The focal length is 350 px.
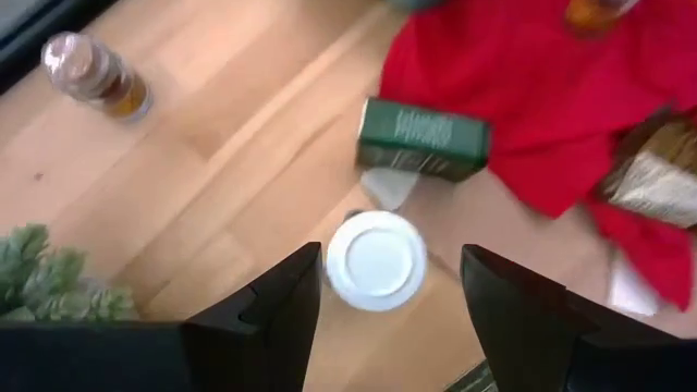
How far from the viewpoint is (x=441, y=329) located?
26.1 cm

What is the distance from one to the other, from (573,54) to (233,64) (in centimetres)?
27.0

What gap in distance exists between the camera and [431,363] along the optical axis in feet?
0.847

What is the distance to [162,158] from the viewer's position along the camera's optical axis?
0.892 feet

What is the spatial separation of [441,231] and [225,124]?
187mm

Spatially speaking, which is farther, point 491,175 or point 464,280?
point 491,175

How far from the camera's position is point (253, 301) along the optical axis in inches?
2.69

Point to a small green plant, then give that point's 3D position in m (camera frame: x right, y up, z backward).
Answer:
[45,271], at (-0.156, -0.037, -0.178)

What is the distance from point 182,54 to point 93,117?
0.085m

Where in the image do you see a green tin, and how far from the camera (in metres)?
[423,138], 0.219 metres

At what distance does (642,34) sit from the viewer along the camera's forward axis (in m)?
0.277

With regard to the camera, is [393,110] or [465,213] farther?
[465,213]

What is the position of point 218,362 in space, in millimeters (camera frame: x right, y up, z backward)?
(-17, -21, -45)

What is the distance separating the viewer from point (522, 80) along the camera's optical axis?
26.7 centimetres

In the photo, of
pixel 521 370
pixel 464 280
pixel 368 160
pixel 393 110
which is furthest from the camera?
pixel 368 160

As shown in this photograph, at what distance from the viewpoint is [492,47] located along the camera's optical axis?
0.866 feet

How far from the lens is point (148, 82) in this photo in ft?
0.917

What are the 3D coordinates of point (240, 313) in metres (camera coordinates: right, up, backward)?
(-0.020, -0.020, -0.063)

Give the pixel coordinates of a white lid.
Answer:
(375, 259)

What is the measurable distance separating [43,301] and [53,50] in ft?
0.497
